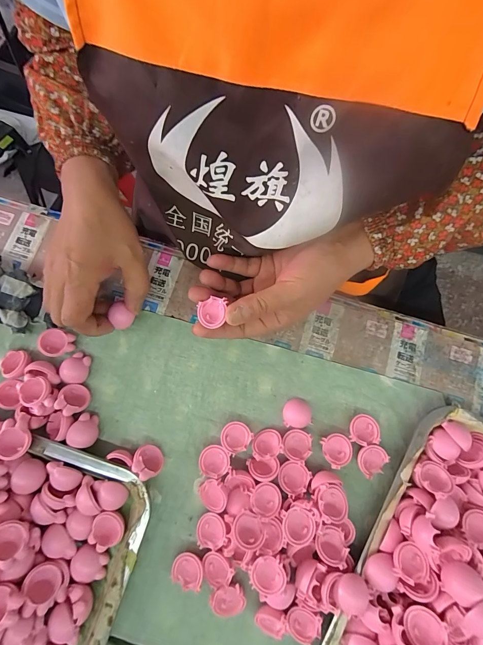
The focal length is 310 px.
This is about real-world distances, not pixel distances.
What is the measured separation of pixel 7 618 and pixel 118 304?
26.2 cm

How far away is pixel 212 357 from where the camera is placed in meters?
0.342

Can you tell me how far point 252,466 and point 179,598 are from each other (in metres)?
0.134

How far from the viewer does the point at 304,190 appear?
0.791ft

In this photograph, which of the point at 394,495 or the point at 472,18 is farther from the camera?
the point at 394,495

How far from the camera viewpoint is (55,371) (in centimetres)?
31.8

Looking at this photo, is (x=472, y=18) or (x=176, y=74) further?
(x=176, y=74)

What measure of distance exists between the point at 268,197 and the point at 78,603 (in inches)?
14.54

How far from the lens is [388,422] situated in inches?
13.09

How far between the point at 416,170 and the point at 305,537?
0.306 m

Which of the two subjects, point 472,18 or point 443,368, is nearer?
point 472,18

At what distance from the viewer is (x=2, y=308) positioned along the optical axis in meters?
0.313

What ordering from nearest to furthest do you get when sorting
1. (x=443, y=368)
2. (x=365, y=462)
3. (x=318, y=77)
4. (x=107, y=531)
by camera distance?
(x=318, y=77), (x=107, y=531), (x=365, y=462), (x=443, y=368)

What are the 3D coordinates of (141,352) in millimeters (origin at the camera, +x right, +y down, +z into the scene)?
(-109, 33, 339)

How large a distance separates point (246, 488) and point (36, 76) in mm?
440

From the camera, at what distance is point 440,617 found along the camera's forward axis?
255 mm

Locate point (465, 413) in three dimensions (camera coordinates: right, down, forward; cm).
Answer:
(22.0, 8.9, 31.7)

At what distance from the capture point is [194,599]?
0.952 feet

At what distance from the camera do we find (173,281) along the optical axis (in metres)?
0.359

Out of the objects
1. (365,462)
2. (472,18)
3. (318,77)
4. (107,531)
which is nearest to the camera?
(472,18)

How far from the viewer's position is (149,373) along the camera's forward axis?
0.334 m

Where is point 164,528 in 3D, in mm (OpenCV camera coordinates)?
(-75, 198, 303)

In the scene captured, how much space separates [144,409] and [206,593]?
6.95 inches
